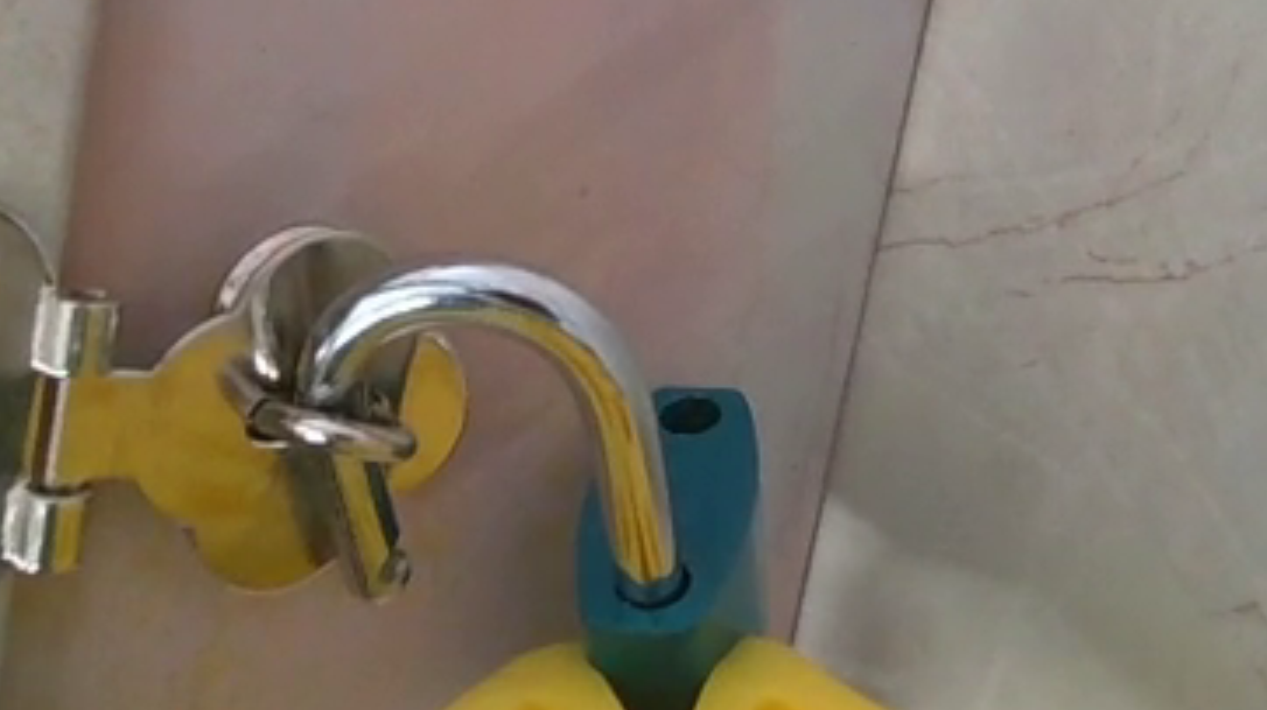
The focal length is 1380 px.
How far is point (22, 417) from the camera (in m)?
0.075
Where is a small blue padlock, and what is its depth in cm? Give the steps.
Position in the image: (677, 491)
Edges: (575, 594), (761, 587)
Apparent span = sqrt((761 - 575)^2 + (594 - 587)^2) = 186 px
Actual span ≈ 1.2 cm
Distance = focal length * actual span / apparent span = 1380 * 1.2 / 186 = 8.9 cm
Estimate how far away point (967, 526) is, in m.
0.114
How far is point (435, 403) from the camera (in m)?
0.095
